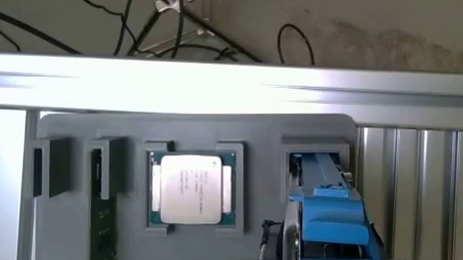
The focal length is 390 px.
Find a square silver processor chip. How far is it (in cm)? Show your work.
Position in the image: (192, 190)
Endpoints: (191, 154), (191, 223)
Size in pixels = 223 - 154 = 69 px
True size ≈ 4.2 cm
Depth = focal length · true size / size in pixels = 390 · 4.2 / 69 = 23.7 cm
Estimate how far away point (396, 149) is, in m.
0.26
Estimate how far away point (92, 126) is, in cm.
25.4
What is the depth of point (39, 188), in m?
0.23
